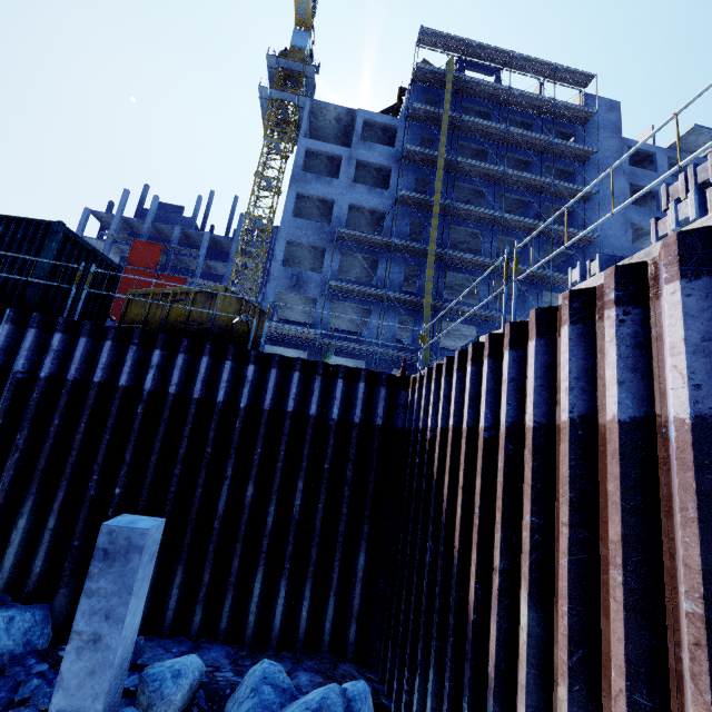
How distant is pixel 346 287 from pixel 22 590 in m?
20.6

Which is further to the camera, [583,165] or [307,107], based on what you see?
[583,165]

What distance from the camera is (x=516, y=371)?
4113 mm

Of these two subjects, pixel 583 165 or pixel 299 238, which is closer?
pixel 299 238

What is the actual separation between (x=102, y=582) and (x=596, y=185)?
1569 inches

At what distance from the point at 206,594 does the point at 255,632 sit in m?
1.20

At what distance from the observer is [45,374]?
7254 millimetres

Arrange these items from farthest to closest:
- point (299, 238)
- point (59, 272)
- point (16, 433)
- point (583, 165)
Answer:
point (583, 165) > point (299, 238) > point (59, 272) > point (16, 433)

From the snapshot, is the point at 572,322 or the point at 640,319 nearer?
the point at 640,319

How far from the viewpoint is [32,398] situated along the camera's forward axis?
7129 millimetres

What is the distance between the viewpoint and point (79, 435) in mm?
7109

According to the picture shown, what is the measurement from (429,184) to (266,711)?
30938 millimetres

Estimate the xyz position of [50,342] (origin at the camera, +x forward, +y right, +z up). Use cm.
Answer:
(746, -640, 29)

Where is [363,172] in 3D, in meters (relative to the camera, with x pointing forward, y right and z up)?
(30.06, 0.61, 15.45)

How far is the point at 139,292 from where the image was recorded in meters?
10.2

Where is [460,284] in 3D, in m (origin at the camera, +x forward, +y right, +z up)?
(29.81, 8.71, 6.01)

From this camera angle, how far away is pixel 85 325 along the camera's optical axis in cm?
756

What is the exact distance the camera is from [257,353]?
7.97 m

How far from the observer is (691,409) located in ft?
6.91

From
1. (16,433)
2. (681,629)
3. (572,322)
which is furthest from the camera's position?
(16,433)

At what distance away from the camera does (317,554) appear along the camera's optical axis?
7289mm

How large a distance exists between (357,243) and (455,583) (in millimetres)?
24692

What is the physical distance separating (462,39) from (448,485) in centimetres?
3874
